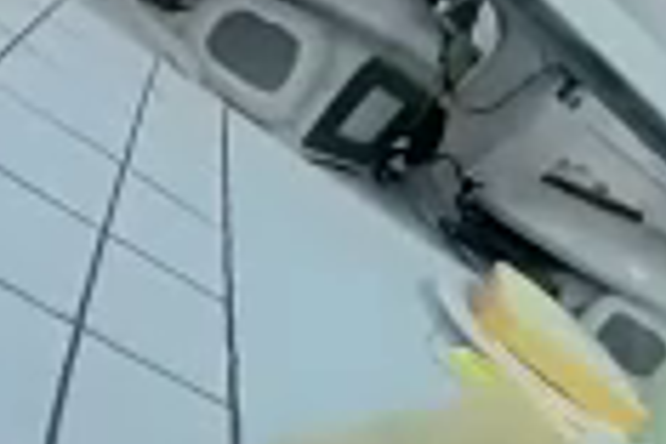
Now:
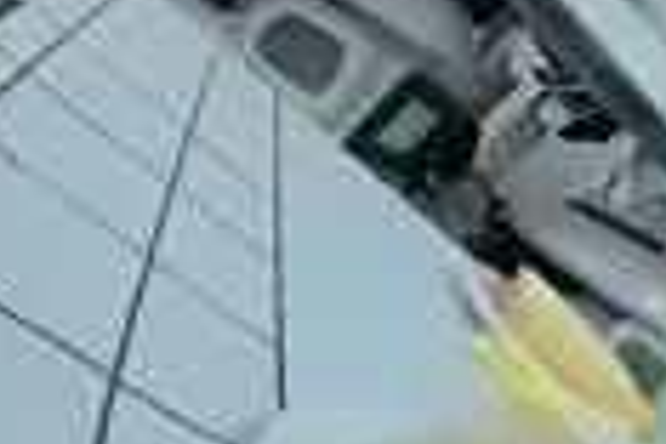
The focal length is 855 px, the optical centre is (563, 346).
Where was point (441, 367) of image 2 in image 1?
[418, 377]
